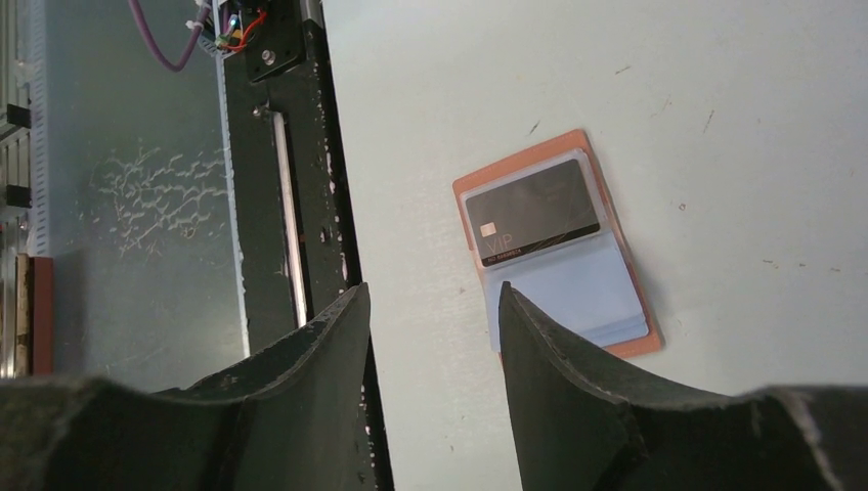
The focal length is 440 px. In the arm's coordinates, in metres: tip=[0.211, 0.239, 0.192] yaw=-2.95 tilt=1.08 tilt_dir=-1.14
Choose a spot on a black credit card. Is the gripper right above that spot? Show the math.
Black credit card: at (531, 214)
Where the gripper would land: (537, 301)
Error right in the picture ~ 0.000 m
Error up in the picture ~ 0.061 m
Picture right, in the arm's axes = (cos(yaw), sin(yaw)) = (cos(-2.95), sin(-2.95)) = (-0.982, -0.190)
Picture up, in the arm's axes = (-sin(yaw), cos(yaw)) = (0.190, -0.982)
Move = error right * picture right + error up * picture up = 0.000 * (-0.982, -0.190) + 0.061 * (0.190, -0.982) = (0.012, -0.060) m
Target = tip + move = (0.211, 0.239) + (0.012, -0.060) = (0.223, 0.179) m
Length of the move = sqrt(0.012**2 + (-0.060)**2) = 0.061 m
Lined up (within 0.02 m)? 0.061 >= 0.02, so no
